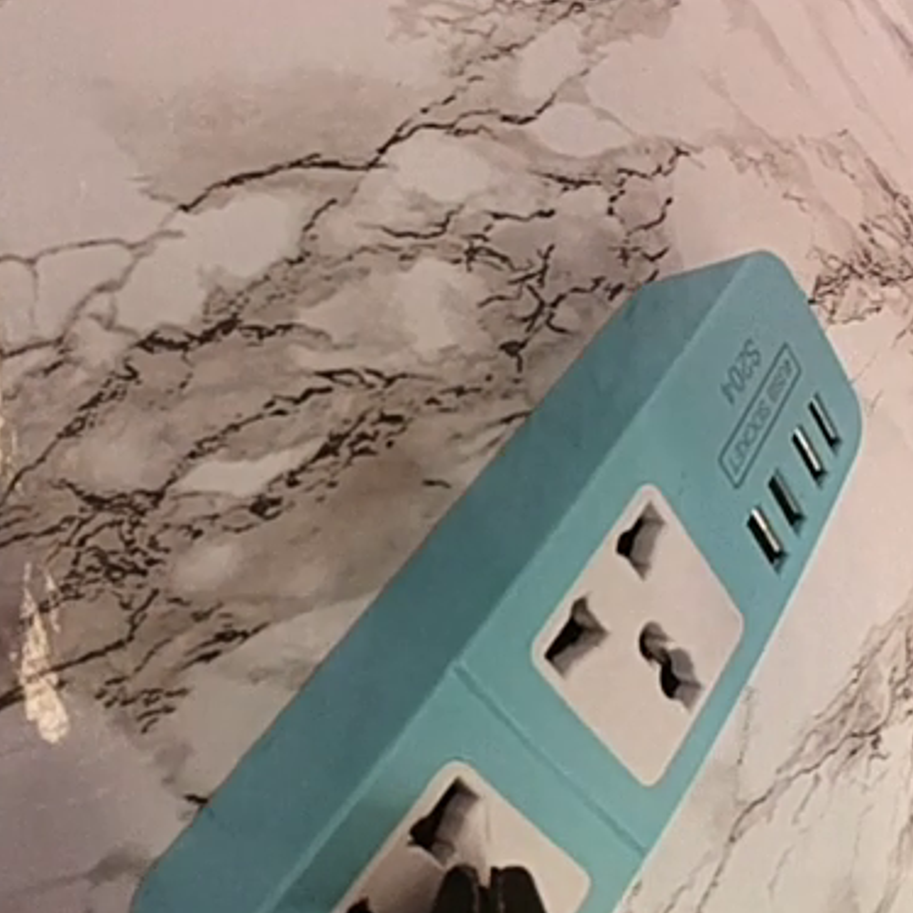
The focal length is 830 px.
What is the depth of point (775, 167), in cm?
20.7
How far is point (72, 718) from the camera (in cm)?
9.8
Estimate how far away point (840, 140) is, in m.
0.235
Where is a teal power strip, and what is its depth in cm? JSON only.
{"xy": [528, 701], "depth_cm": 10.3}
